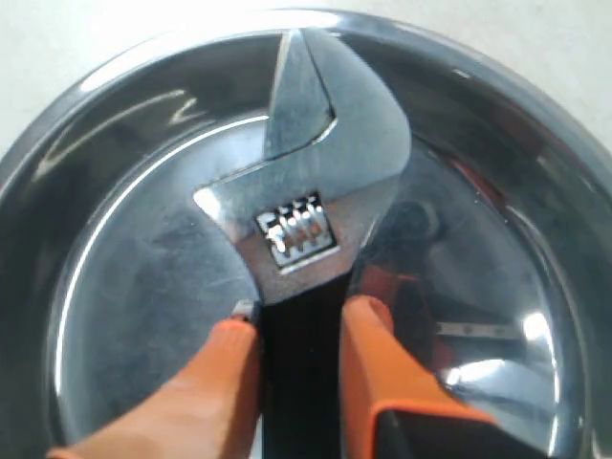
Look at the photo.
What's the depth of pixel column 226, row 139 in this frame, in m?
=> 0.185
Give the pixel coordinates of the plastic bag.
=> No plastic bag in this image.
